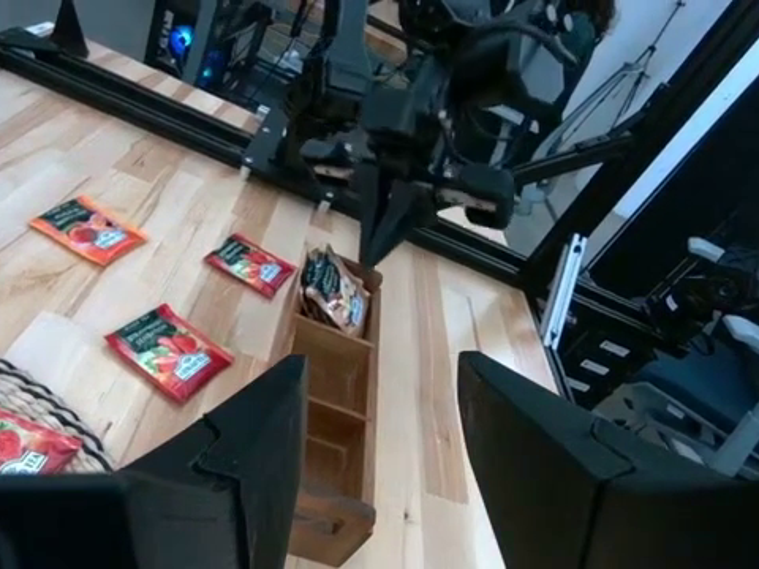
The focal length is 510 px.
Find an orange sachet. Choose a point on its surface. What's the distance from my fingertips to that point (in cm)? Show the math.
Where the fingertips would meet: pixel (387, 379), depth ≈ 11.0 cm
Orange sachet: pixel (78, 222), depth ≈ 44.8 cm
Ahead = object depth - fingertip depth = 44.8 - 11.0 = 33.8 cm
Right of the fingertips ≈ -24.0 cm
Down from the fingertips ≈ -7.8 cm
Straight-line distance = √(ahead² + right² + down²) = √(33.8² + (-24.0)² + (-7.8)²) = 42.2 cm
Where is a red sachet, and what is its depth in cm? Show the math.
Pixel: (169, 353)
Edges: (133, 322), (207, 382)
Span in pixels = √((207 - 133)² + (382 - 322)²) = 95 px
Actual span ≈ 7.4 cm
Depth = focal length · actual span / span in pixels = 510 · 7.4 / 95 = 39.7 cm
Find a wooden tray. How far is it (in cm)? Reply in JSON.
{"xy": [334, 512], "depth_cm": 28.0}
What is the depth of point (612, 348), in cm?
73.8
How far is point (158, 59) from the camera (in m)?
2.393
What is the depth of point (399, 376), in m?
0.480
